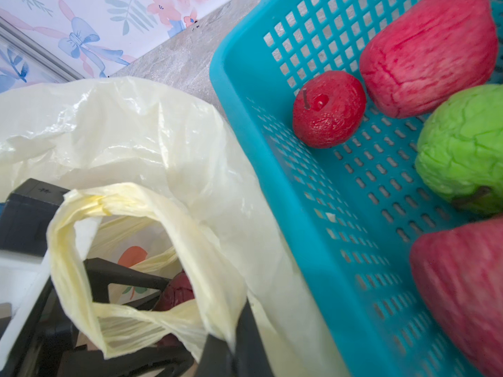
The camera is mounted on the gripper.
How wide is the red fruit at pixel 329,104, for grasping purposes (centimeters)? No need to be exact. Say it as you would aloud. Five centimetres
